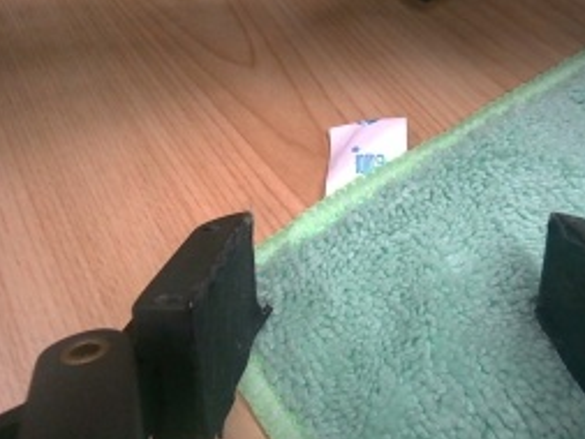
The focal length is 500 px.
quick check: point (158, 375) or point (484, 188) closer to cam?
point (158, 375)
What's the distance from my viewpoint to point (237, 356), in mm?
81
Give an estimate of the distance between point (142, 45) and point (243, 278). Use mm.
104
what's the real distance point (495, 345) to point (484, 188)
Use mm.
40
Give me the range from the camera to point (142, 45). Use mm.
159
